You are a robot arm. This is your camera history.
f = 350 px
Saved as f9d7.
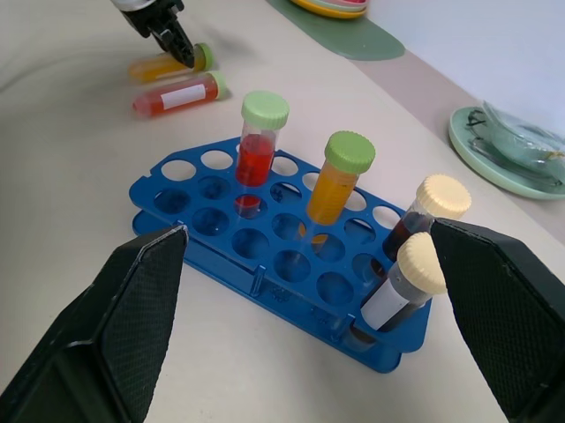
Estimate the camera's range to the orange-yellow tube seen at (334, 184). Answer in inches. Depth: 9.9 inches.
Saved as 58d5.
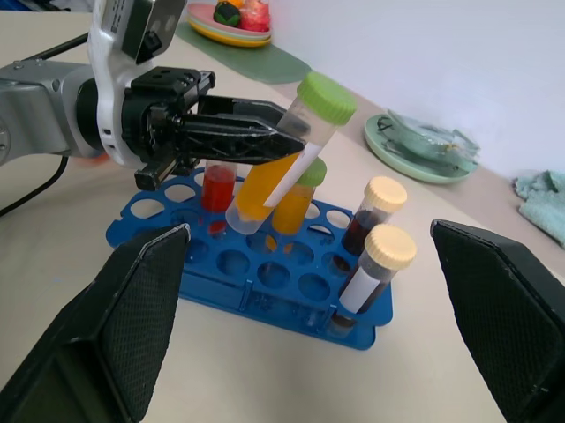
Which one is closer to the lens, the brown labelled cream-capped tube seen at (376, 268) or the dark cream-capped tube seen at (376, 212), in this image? The brown labelled cream-capped tube is nearer.
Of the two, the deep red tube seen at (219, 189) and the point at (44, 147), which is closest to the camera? The point at (44, 147) is the nearer one.
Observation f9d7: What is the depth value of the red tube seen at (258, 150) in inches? 10.6 inches from the camera.
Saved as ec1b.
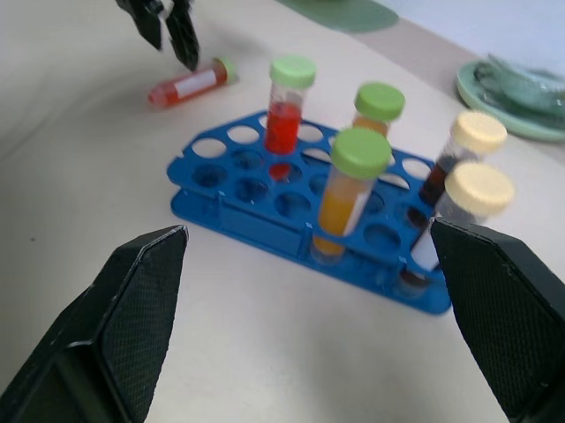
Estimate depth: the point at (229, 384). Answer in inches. The depth is 8.5 inches.
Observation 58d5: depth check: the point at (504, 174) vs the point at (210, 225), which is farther It's the point at (504, 174).
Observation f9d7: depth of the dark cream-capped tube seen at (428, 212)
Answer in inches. Somewhere near 9.1 inches.
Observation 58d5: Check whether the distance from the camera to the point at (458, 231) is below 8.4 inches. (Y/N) Y
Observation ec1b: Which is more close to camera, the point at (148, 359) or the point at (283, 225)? The nearer one is the point at (148, 359).
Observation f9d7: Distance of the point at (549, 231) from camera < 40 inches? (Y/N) Y
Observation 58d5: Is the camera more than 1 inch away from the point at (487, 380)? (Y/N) Y
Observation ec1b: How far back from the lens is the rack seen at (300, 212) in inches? Close to 10.5 inches.
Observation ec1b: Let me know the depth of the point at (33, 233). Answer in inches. I'd estimate 10.6 inches.
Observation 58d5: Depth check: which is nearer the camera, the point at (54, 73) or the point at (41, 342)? The point at (41, 342), it seems.
